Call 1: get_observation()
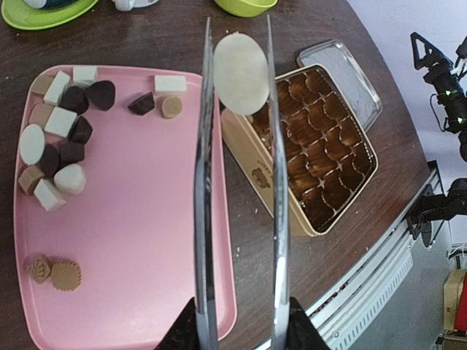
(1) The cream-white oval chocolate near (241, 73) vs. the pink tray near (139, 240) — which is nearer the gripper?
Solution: cream-white oval chocolate
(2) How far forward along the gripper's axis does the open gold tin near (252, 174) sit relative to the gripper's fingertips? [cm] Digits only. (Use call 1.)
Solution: 19.9
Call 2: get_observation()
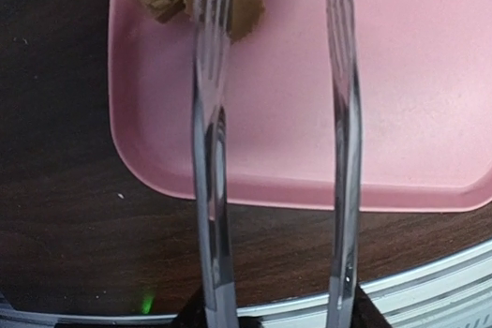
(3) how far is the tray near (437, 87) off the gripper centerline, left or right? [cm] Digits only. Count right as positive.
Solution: +7.8
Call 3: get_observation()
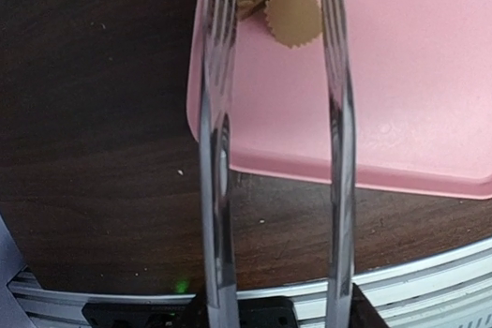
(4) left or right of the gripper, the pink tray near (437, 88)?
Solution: right
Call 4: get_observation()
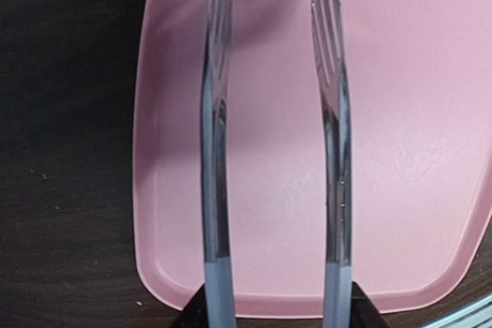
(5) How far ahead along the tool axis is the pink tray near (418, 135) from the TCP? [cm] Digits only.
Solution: 9.0
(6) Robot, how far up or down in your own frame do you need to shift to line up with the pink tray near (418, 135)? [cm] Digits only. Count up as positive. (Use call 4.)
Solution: +1.7
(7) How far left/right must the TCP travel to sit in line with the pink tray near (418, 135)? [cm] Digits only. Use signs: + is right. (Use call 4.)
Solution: +7.9
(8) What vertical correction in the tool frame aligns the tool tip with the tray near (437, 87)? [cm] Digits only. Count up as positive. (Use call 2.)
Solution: +4.9
